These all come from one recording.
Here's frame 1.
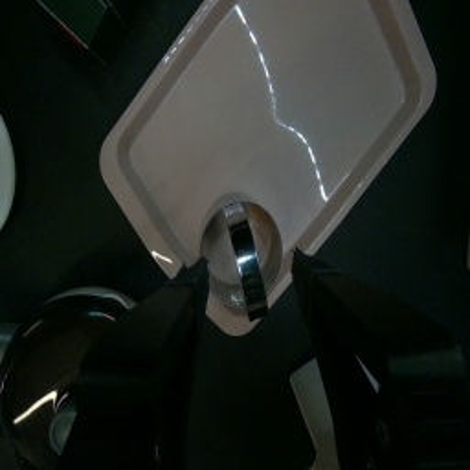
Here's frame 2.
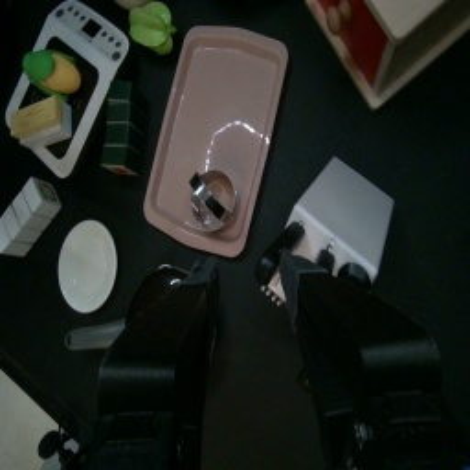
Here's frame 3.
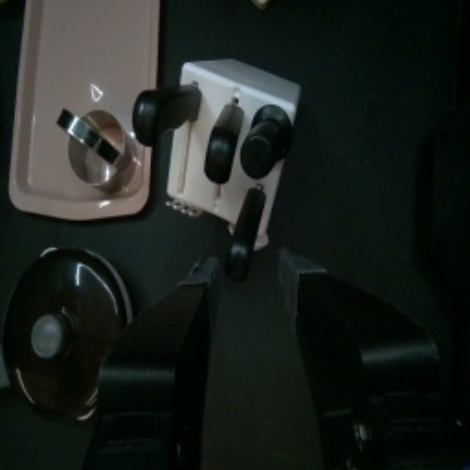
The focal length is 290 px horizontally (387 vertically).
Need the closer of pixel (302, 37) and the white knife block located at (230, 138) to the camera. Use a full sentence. In the depth comparison of pixel (302, 37) and the white knife block located at (230, 138), the closer one is the white knife block located at (230, 138).
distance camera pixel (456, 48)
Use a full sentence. The camera sees pixel (456, 48) at a depth of 29.7 cm.
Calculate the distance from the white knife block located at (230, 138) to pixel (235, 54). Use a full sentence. The distance from the white knife block located at (230, 138) to pixel (235, 54) is 22.1 cm.
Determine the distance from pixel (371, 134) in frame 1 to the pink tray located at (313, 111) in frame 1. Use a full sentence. Between pixel (371, 134) in frame 1 and the pink tray located at (313, 111) in frame 1, the distance is 4.8 cm.
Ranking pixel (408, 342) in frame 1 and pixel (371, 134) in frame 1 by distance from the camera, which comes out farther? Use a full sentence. Of pixel (408, 342) in frame 1 and pixel (371, 134) in frame 1, the more remote from the camera is pixel (371, 134) in frame 1.
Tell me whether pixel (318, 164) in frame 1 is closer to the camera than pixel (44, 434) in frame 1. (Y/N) N
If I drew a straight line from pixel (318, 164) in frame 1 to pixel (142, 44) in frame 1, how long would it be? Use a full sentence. The 3D distance between pixel (318, 164) in frame 1 and pixel (142, 44) in frame 1 comes to 13.8 cm.
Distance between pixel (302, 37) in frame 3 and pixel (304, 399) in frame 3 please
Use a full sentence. Between pixel (302, 37) in frame 3 and pixel (304, 399) in frame 3, the distance is 27.9 cm.
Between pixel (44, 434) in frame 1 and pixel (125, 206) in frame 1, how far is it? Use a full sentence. In the real scene, pixel (125, 206) in frame 1 and pixel (44, 434) in frame 1 are separated by 11.3 cm, point to point.
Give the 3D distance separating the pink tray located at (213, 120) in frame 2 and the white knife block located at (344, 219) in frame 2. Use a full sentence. The actual distance between the pink tray located at (213, 120) in frame 2 and the white knife block located at (344, 219) in frame 2 is close to 22.3 cm.
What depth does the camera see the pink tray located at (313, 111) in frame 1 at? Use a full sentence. The pink tray located at (313, 111) in frame 1 has a depth from the camera of 20.8 cm.
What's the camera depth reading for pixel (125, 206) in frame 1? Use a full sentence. Seen from the camera, pixel (125, 206) in frame 1 lies at a depth of 19.5 cm.
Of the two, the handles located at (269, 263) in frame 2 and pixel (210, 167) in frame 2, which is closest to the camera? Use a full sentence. Checking the handles located at (269, 263) in frame 2 against pixel (210, 167) in frame 2, the one with less depth is the handles located at (269, 263) in frame 2.
